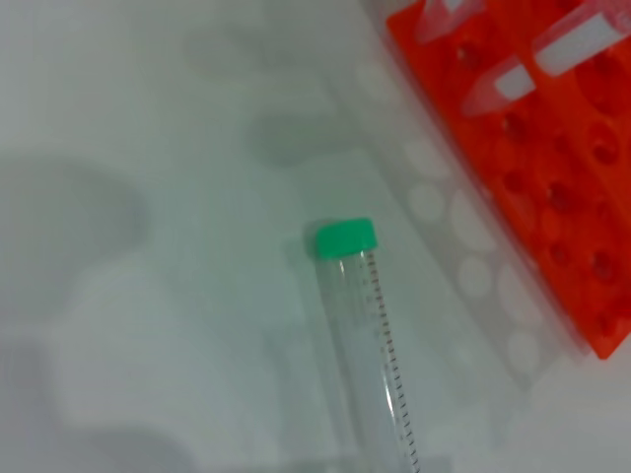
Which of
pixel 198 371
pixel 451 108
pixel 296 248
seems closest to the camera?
pixel 198 371

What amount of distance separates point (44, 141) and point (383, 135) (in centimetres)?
11.9

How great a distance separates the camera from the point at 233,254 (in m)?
0.196

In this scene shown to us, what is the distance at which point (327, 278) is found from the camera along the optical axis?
0.208 m

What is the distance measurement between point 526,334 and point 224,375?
0.126 m

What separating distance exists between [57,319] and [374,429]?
107 millimetres

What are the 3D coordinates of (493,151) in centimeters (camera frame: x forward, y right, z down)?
(24.2, 7.4, -3.5)

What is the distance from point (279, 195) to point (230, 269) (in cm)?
3.2

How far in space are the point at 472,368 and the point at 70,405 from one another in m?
0.141

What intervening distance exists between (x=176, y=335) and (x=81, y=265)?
3.5cm

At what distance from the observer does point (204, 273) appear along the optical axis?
0.626 feet

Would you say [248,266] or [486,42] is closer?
[248,266]

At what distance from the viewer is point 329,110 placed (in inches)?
8.80

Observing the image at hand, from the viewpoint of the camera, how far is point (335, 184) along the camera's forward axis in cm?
21.8

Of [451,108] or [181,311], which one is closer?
[181,311]

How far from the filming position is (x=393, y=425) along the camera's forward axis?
20.7cm

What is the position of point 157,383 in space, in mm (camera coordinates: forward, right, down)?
(178, -45, 43)

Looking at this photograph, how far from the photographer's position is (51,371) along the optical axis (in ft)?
0.547

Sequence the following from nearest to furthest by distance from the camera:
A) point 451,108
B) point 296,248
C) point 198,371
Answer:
1. point 198,371
2. point 296,248
3. point 451,108

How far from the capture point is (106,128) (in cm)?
18.8

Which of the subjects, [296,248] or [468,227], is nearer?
[296,248]

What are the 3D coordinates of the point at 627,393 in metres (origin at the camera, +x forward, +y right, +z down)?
(0.259, 0.136, 0.066)

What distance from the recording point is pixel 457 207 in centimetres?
24.0
